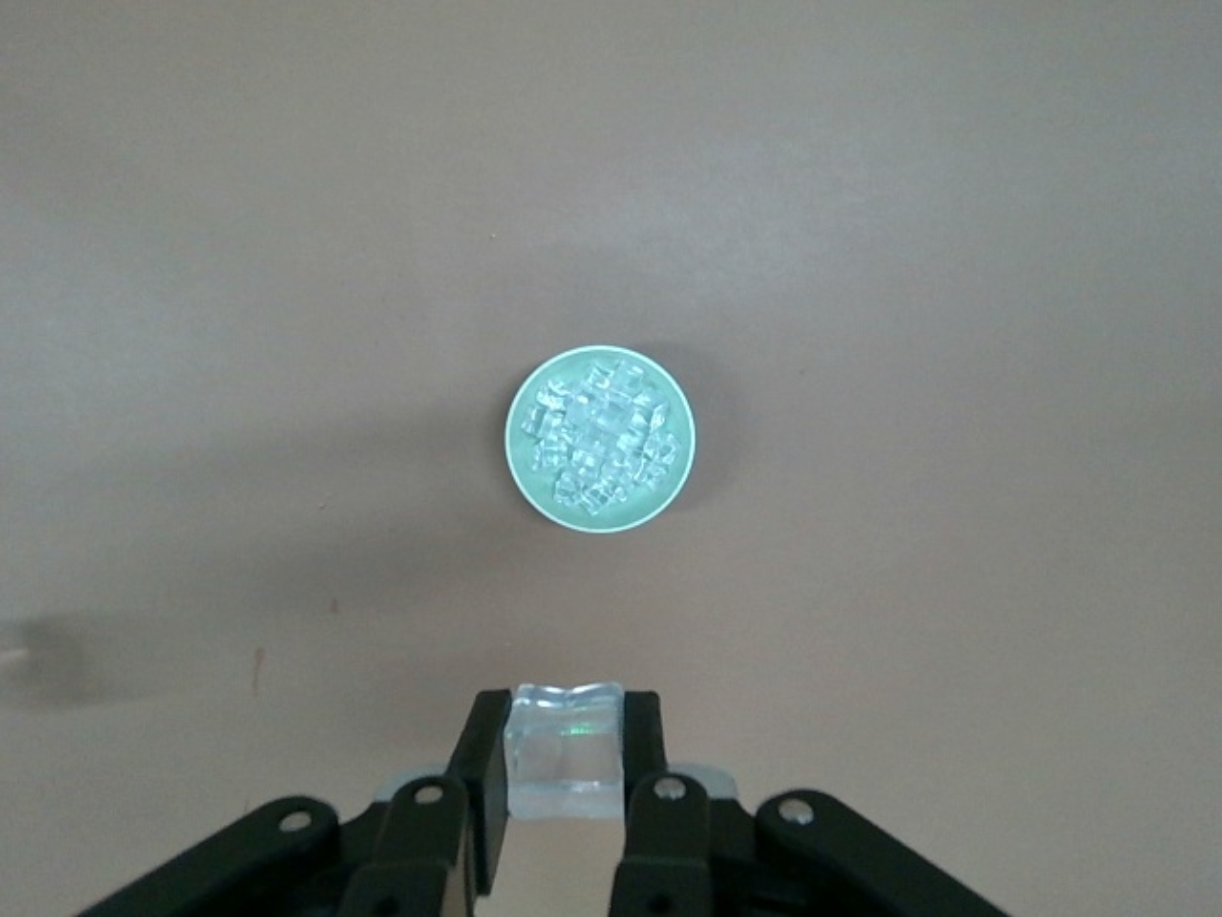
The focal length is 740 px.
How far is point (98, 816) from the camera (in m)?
0.64
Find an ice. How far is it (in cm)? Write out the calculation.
Location: (602, 436)
Endpoints: (533, 462), (670, 408)
Apparent size = √((670 − 533)² + (462 − 408)²) = 147 px
Physical size ≈ 10.8 cm
Distance = focal length × physical size / apparent size = 740 × 10.8 / 147 = 54.4 cm
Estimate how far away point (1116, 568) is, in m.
0.60
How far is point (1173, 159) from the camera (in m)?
0.53
